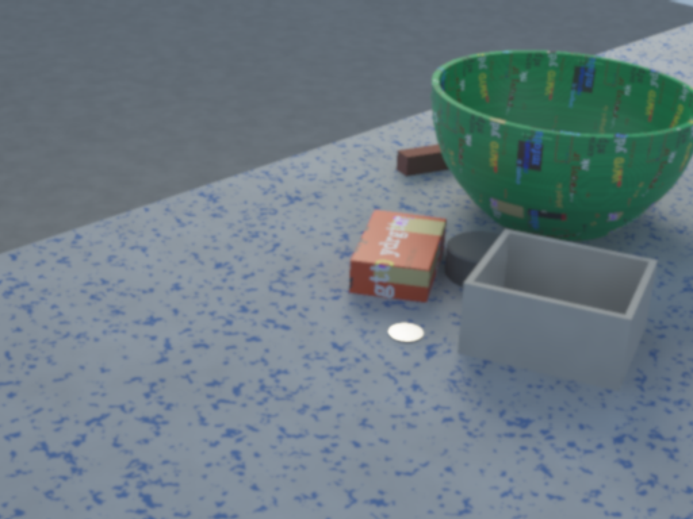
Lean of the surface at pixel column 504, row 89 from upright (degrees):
13
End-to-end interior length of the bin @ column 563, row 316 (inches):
3.7
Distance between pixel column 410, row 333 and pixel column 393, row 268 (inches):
2.2
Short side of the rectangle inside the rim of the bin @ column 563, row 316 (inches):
3.1
